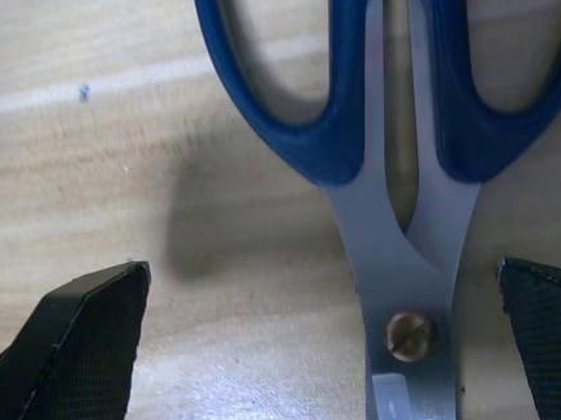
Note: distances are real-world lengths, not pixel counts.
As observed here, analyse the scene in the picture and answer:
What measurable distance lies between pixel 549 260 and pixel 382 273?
34 mm

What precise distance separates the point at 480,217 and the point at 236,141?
5.4cm

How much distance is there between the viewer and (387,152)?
104 mm

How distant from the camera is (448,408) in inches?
3.87

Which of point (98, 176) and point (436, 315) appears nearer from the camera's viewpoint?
point (436, 315)

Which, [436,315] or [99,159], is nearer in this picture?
[436,315]

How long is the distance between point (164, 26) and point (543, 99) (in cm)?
8.2

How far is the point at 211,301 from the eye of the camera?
0.374ft

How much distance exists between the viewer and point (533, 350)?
3.41 inches

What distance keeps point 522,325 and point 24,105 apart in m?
0.119

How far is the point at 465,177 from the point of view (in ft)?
0.328

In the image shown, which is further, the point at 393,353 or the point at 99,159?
the point at 99,159

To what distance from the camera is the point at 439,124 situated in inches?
3.98

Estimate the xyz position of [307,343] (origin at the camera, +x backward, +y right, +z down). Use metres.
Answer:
(-0.110, 0.006, 0.029)

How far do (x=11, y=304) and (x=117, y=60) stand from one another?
0.065 metres

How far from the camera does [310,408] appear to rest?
0.109 m

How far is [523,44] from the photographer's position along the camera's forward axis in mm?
105

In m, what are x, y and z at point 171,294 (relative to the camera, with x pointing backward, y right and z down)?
(-0.116, -0.025, 0.019)

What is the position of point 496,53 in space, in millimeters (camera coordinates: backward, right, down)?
(-105, 44, -32)

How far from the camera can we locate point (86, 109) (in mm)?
121

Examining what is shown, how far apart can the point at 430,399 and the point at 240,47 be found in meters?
0.084
